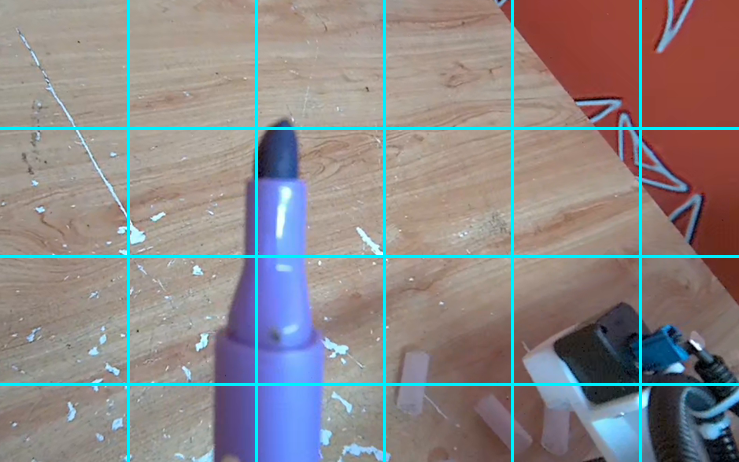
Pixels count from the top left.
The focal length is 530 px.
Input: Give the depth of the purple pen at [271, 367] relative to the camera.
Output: 6.5 cm.
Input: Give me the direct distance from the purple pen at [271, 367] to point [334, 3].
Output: 53.7 cm.
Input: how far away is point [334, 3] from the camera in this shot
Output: 54.9 cm.
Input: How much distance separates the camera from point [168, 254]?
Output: 31.4 cm.
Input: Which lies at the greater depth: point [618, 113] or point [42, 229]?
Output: Point [618, 113].
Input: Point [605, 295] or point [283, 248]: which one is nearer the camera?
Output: Point [283, 248].
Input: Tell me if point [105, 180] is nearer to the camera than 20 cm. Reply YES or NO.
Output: NO.
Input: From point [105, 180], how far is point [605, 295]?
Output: 42.3 cm.
